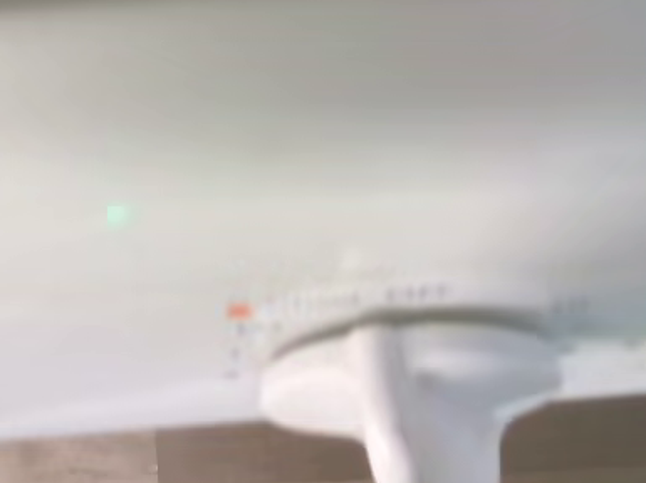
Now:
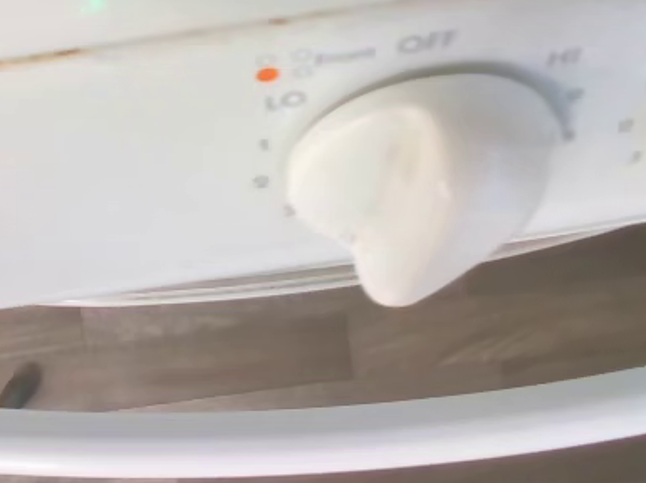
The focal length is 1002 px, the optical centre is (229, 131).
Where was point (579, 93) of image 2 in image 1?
[583, 326]
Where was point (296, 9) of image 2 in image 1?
[271, 270]
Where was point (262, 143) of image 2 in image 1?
[233, 352]
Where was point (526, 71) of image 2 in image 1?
[526, 312]
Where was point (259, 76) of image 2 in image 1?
[230, 312]
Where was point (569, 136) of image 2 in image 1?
[569, 352]
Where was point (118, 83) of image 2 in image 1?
[70, 316]
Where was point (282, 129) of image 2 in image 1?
[254, 346]
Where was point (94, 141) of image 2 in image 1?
[46, 352]
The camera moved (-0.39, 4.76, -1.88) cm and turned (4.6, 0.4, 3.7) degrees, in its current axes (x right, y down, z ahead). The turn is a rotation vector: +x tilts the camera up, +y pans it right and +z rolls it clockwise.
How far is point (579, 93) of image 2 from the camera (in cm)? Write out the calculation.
In image 1: (583, 326)
Lens distortion: small
Without the rotation = (583, 326) rotated by (-4.6, -0.4, -3.7) degrees = (596, 387)
Parallax in y = 387 − 93 = 294 px
Pixels from centre = 387 − 131 = 256 px
Depth = (focal length × move down − pixels from centre × move ahead) / parallax = (1002 × 4.76 − 256 × (-1.88)) / 294 = (4769.52 − (-481.28)) / 294 = 5250.8 / 294 = 17.9 cm
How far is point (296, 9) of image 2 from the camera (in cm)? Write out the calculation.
In image 1: (271, 270)
Lens distortion: small
Without the rotation = (271, 270) rotated by (-4.6, -0.4, -3.7) degrees = (276, 350)
Parallax in y = 350 − 9 = 341 px
Pixels from centre = 350 − 131 = 219 px
Depth = (focal length × move down − pixels from centre × move ahead) / parallax = (1002 × 4.76 − 219 × (-1.88)) / 341 = (4769.52 − (-411.72)) / 341 = 5181.24 / 341 = 15.2 cm
